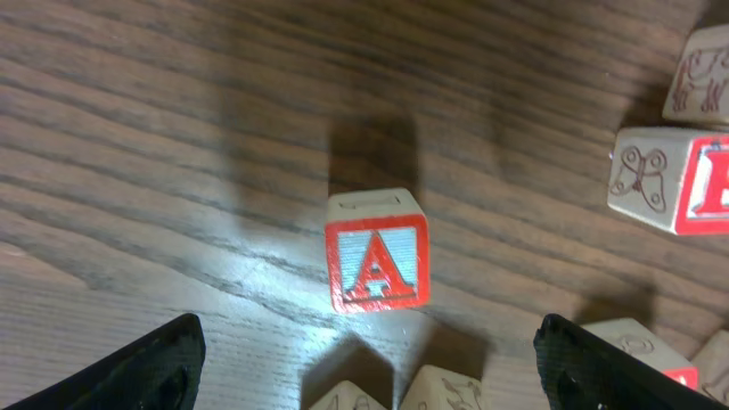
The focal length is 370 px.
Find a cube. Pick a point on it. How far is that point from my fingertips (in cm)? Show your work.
Where the fingertips would meet: at (363, 336), depth ≈ 9.5 cm
Cube: at (376, 231), depth ≈ 10.5 cm
Forward = object depth - fingertip depth = 10.5 - 9.5 = 1.0 cm
Right of the fingertips ≈ 0.3 cm
Down from the fingertips ≈ -2.6 cm
Distance = sqrt(forward^2 + right^2 + down^2) = sqrt(1.0^2 + 0.3^2 + (-2.6)^2) = 2.8 cm
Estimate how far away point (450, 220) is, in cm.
13.9
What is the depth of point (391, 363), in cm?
15.5
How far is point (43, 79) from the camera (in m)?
0.116
